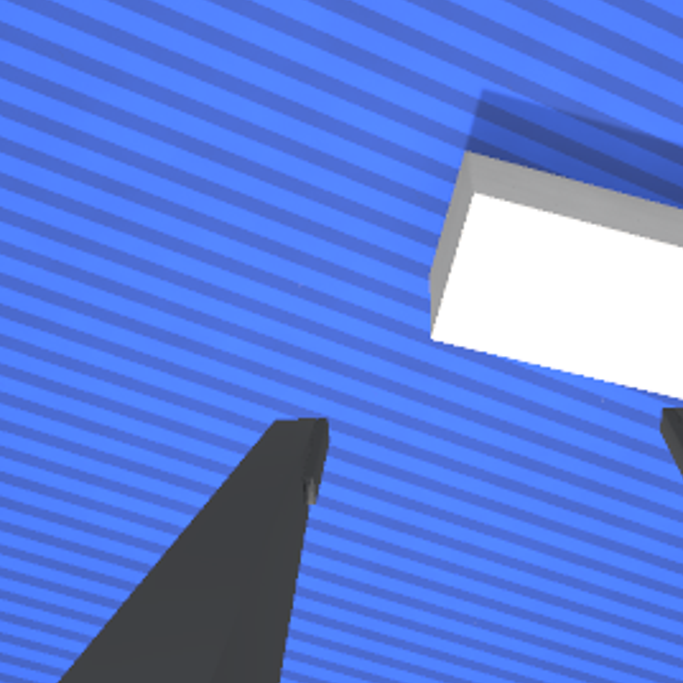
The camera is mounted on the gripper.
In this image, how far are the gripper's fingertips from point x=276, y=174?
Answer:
34 centimeters
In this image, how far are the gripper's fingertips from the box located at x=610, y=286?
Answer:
25 centimeters
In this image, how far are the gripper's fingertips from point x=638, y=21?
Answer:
34 centimeters
